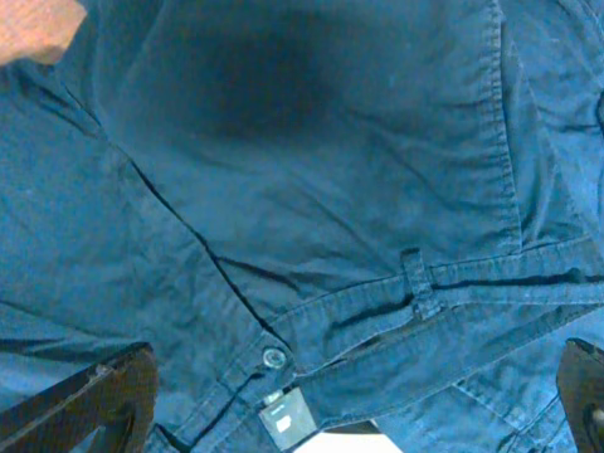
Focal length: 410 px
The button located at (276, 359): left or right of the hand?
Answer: left
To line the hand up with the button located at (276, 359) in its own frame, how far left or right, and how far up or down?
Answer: 5.0 cm to the left, 11.5 cm down
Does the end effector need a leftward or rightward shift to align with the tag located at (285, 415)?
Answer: left
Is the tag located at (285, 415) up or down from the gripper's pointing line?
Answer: down
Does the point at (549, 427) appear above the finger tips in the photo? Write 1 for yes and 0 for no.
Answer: 0
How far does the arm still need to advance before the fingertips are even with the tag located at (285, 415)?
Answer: 11.9 cm
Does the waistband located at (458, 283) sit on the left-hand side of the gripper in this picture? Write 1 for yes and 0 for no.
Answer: 0
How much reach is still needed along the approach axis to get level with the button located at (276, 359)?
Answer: 12.9 cm
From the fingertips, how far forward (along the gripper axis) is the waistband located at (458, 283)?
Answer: 14.4 cm
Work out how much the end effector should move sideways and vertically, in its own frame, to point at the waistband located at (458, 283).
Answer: 6.4 cm to the right, 6.7 cm down
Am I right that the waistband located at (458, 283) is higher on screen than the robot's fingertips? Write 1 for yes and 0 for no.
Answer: 1
